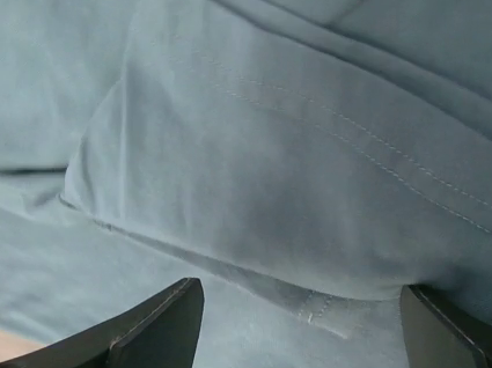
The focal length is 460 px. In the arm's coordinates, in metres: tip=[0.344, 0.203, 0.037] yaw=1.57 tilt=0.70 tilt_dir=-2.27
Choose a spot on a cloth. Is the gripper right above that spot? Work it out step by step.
Cloth: pixel (311, 138)
Going straight down, the gripper lands at: (314, 279)
Error right in the picture ≈ -0.004 m
Error up in the picture ≈ 0.047 m
Picture right, in the arm's axes = (cos(yaw), sin(yaw)) = (cos(1.57), sin(1.57)) = (0.001, 1.000)
Picture up, in the arm's axes = (-sin(yaw), cos(yaw)) = (-1.000, 0.001)
Move = error right · picture right + error up · picture up = -0.004 · (0.001, 1.000) + 0.047 · (-1.000, 0.001) = (-0.047, -0.004) m
Target = tip + move = (0.344, 0.203) + (-0.047, -0.004) = (0.297, 0.199) m
Distance to move = √((-0.047)² + (-0.004)²) = 0.047 m
Lined up (within 0.02 m)? 0.047 ≥ 0.02, so no
